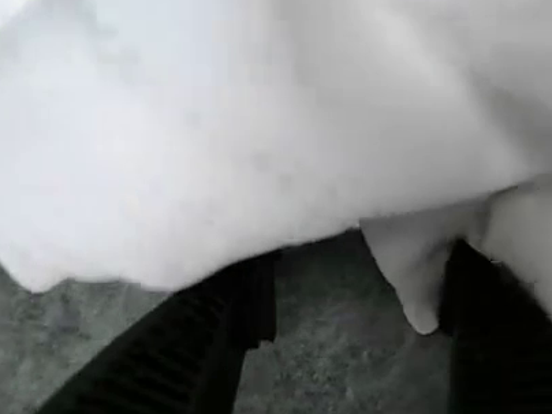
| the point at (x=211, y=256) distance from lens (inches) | 4 |
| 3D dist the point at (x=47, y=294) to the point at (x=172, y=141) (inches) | 2 |
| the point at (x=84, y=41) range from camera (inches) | 4 |
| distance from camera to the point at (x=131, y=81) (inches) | 4 |
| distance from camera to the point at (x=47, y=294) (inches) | 5 |
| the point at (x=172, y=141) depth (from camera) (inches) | 4 |
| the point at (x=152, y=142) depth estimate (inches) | 4 |
